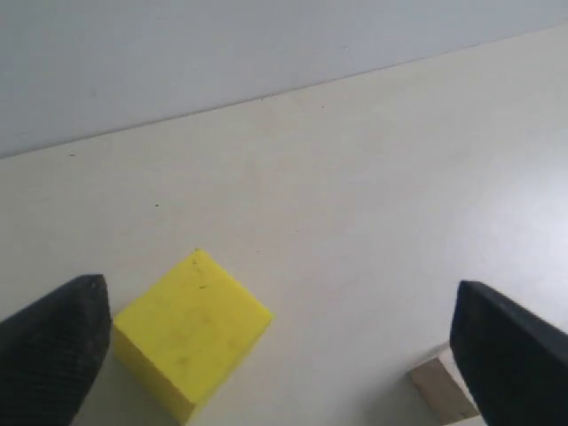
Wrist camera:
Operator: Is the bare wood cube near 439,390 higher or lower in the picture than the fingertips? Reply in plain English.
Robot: The bare wood cube near 439,390 is lower in the picture.
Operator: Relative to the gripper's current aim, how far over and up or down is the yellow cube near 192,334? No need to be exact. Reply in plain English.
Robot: You'd go 5 cm left and 7 cm down.
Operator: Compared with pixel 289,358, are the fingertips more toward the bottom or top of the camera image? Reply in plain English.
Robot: The fingertips are closer to the top edge than pixel 289,358.
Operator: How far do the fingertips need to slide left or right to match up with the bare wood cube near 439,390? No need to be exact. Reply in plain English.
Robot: Around 10 cm right.
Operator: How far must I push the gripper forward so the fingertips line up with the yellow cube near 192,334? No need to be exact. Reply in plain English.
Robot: About 8 cm, forward only.
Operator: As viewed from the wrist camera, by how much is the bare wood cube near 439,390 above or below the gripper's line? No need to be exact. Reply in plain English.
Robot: That's 14 cm down, gripper frame.
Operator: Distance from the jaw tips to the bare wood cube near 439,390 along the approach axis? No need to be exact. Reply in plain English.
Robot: 12 cm ahead.
